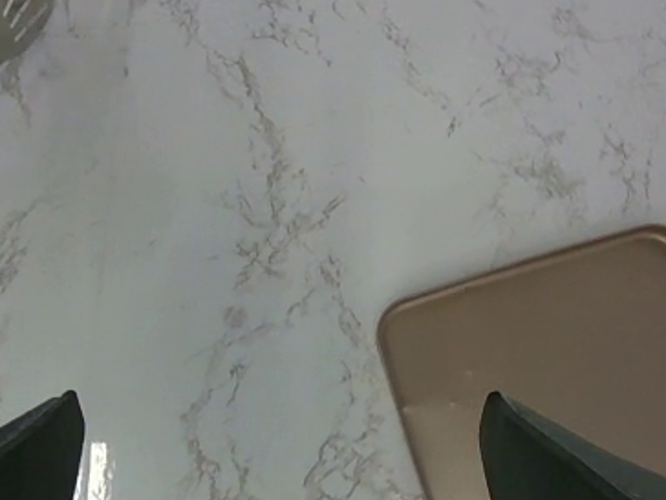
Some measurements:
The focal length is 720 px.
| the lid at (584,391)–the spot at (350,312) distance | 136mm. |
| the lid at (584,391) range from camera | 397mm. |
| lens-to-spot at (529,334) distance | 406mm. |
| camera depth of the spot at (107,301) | 409mm. |
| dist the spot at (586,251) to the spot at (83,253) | 293mm. |
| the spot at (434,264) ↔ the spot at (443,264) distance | 5mm. |
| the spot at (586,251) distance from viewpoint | 420mm. |
